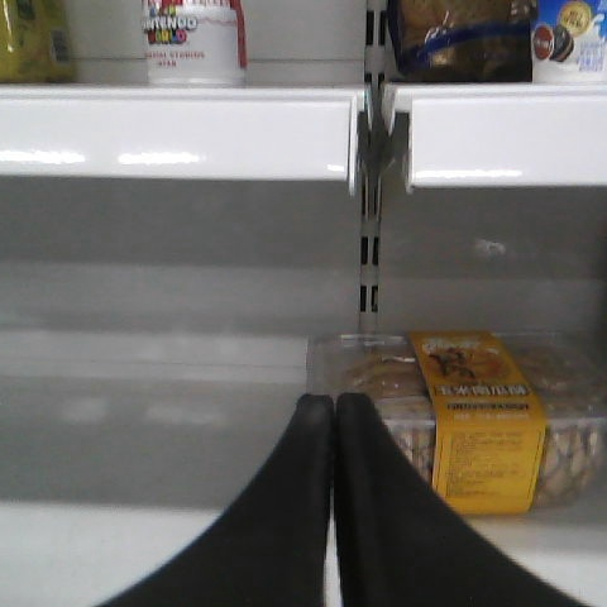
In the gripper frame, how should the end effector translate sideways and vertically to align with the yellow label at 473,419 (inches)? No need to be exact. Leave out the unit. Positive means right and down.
[4, 6]
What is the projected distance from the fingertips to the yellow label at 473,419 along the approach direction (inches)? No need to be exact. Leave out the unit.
10
